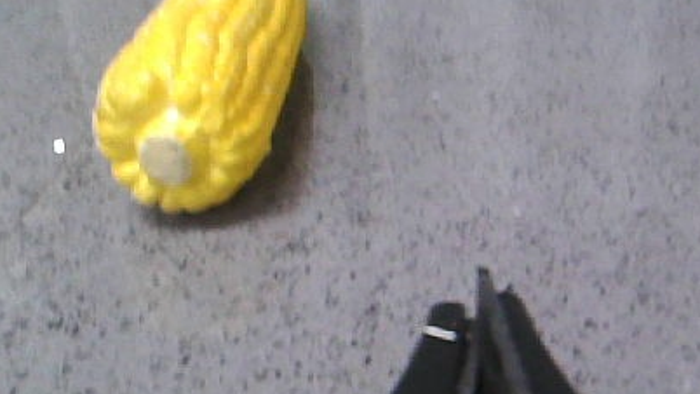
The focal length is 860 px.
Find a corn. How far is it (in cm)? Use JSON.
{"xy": [194, 93], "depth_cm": 23.8}
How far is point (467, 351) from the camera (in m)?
0.096
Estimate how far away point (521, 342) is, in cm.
9.8
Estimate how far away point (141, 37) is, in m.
0.260
